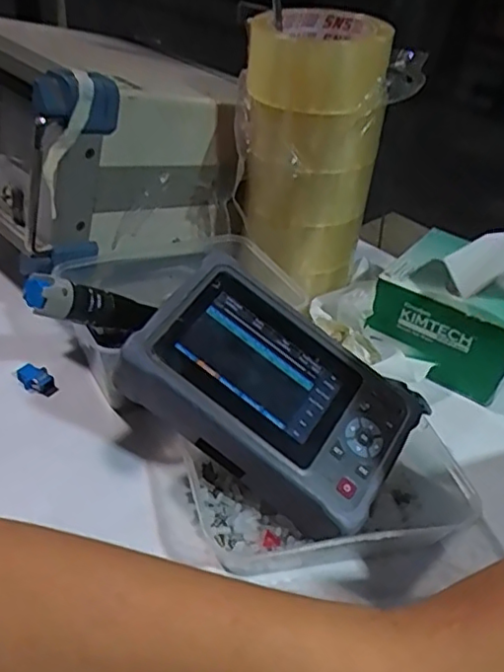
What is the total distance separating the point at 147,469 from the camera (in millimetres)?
414

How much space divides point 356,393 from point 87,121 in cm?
25.9

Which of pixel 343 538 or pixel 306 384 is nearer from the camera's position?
pixel 343 538

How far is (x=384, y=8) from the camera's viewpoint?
1460 mm

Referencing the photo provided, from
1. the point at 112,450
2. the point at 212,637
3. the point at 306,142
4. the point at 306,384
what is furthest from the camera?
the point at 306,142

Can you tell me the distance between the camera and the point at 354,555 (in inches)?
14.70

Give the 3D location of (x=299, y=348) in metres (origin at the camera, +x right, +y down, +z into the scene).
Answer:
(0.029, 0.009, 0.391)

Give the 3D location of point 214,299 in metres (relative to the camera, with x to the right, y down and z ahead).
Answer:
(-0.023, -0.022, 0.385)

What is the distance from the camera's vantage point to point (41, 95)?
418mm

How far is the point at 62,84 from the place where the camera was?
414 mm

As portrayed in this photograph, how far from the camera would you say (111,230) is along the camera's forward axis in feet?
1.636

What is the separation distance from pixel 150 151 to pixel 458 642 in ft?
1.323

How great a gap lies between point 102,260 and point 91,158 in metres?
0.082

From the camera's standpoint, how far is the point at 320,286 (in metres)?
0.566

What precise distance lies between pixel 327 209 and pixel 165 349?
9.04 inches

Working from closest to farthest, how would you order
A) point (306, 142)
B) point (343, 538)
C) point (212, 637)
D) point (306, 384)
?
point (212, 637), point (343, 538), point (306, 384), point (306, 142)

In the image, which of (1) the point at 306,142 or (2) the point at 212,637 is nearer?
(2) the point at 212,637

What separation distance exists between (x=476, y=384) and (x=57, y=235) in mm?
345

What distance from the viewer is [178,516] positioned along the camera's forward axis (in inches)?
15.12

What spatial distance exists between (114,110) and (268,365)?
0.721ft

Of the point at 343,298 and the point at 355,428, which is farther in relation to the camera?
the point at 343,298

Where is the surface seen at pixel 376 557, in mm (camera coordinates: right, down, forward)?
(77, 137, 378)

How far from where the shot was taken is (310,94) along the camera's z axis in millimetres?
467
